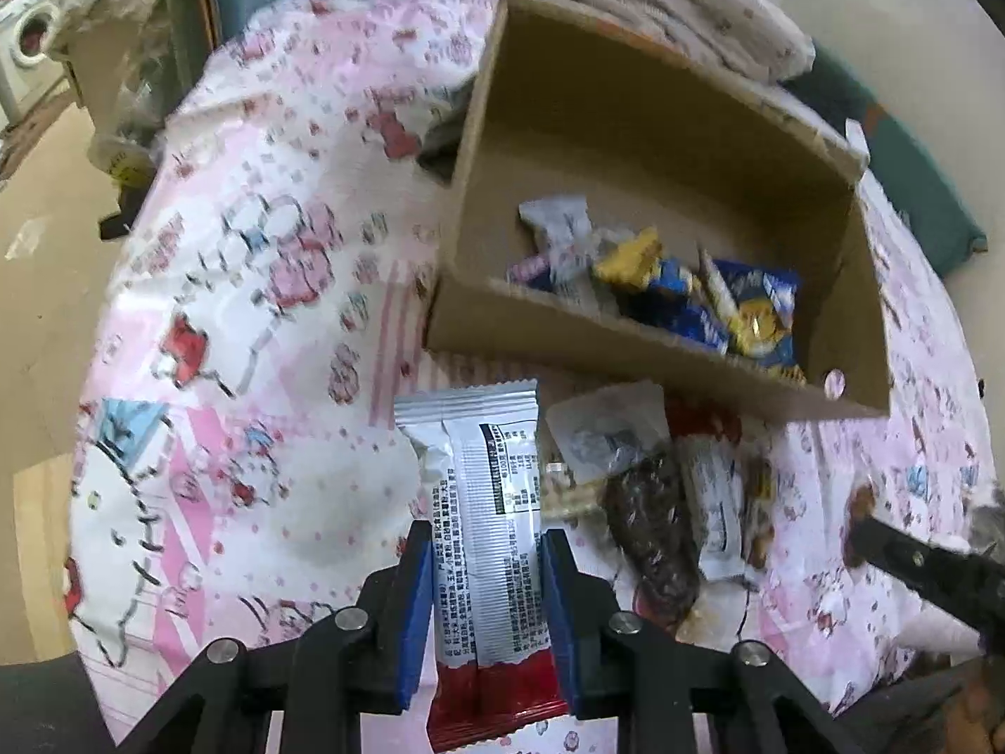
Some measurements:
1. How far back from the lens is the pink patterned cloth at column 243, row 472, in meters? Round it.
Somewhere near 0.18 meters.
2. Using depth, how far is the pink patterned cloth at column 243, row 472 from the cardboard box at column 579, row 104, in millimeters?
Approximately 286 millimeters.
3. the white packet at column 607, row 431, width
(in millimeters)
That'd be about 42 millimeters.
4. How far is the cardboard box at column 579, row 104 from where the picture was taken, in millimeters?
It's roughly 214 millimeters from the lens.
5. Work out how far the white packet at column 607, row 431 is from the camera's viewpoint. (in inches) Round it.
The white packet at column 607, row 431 sits about 8 inches away.
